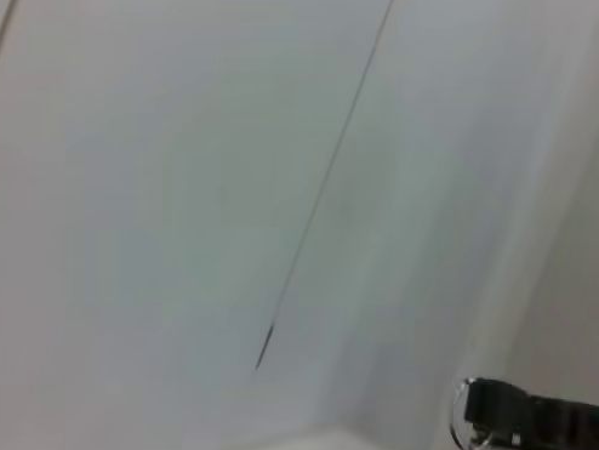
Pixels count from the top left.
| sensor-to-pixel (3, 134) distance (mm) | 380 |
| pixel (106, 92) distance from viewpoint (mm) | 424 |
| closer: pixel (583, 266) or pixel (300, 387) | pixel (300, 387) |
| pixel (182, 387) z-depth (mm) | 607 |
